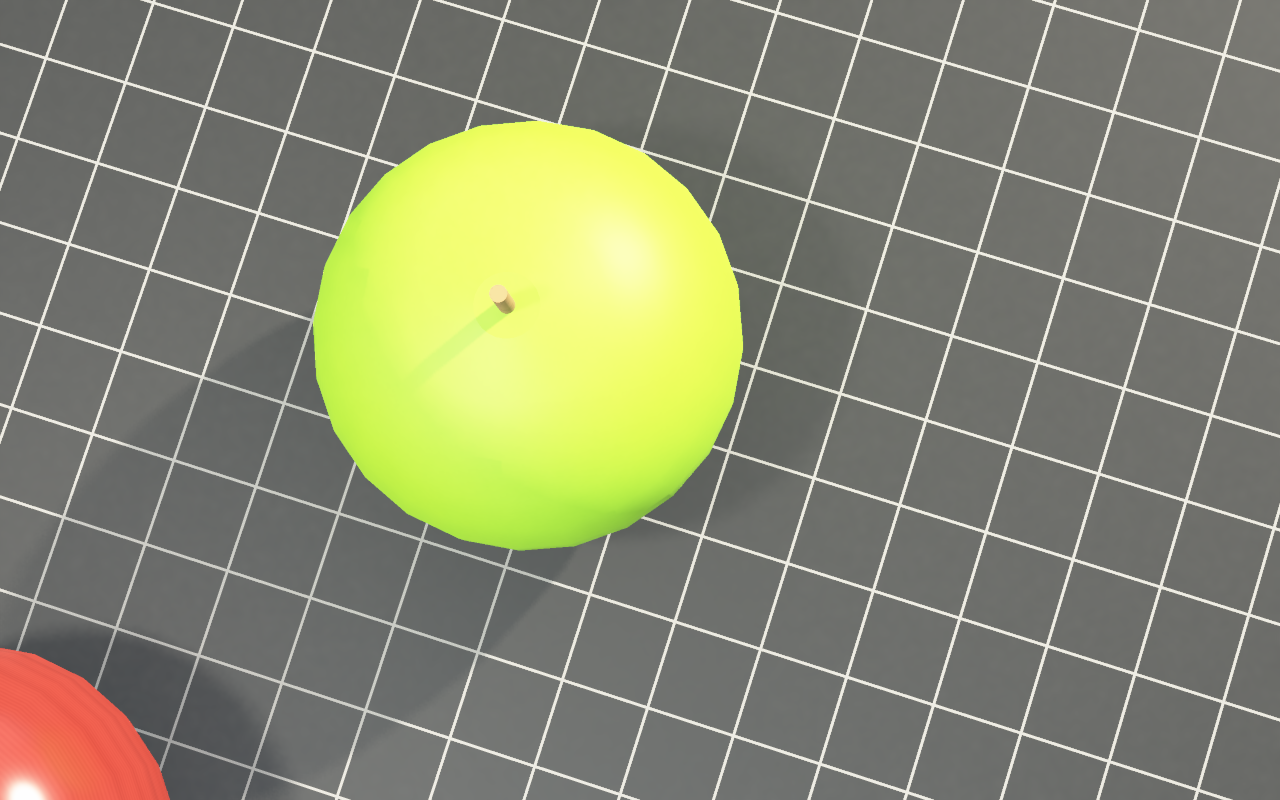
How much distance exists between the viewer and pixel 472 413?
0.296m

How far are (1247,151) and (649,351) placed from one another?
0.120 meters

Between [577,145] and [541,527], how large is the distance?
0.057 m

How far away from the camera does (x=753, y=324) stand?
355 millimetres

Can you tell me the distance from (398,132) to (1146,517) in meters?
0.143

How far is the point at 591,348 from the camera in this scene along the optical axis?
11.63 inches

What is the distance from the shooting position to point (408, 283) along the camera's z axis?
0.979 ft

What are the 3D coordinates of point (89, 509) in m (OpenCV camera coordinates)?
(-0.094, 0.019, 0.357)

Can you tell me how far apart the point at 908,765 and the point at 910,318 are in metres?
0.074

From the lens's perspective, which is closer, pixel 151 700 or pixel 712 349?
pixel 712 349

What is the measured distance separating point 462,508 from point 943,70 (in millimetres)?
118

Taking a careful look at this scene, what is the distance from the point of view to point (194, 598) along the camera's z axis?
35.4 centimetres

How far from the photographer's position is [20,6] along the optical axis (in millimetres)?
368

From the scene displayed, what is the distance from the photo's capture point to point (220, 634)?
0.353 metres

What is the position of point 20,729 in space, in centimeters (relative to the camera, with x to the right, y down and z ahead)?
(-8.9, 4.8, 30.2)

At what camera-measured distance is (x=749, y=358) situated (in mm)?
354

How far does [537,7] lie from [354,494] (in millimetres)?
90

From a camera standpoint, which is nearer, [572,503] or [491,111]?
[572,503]

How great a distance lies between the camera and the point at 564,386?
0.968 feet

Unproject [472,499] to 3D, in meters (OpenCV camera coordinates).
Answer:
(-0.024, 0.014, 0.304)
